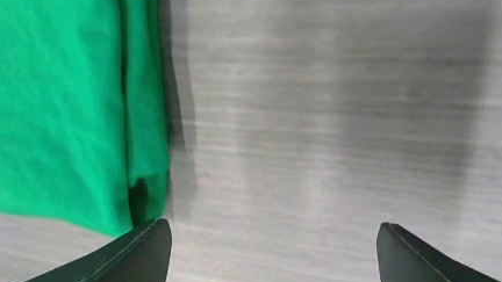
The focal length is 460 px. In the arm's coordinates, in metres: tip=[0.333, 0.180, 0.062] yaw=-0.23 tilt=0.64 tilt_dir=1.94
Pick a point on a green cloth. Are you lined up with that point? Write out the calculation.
Green cloth: at (36, 118)
Where the gripper would land if lowered vertically: (315, 184)
Gap right in the image ≈ -0.126 m
Gap up in the image ≈ 0.021 m
Image right, in the arm's axes = (cos(yaw), sin(yaw)) = (cos(-0.23), sin(-0.23)) = (0.974, -0.228)
Image up, in the arm's axes = (-sin(yaw), cos(yaw)) = (0.228, 0.974)
Move = gap right * image right + gap up * image up = -0.126 * (0.974, -0.228) + 0.021 * (0.228, 0.974) = (-0.118, 0.049) m
New position = tip + move = (0.333, 0.180) + (-0.118, 0.049) = (0.215, 0.229) m
Distance to move = sqrt((-0.118)^2 + 0.049^2) = 0.128 m
Lined up (within 0.02 m)? 0.128 >= 0.02, so no
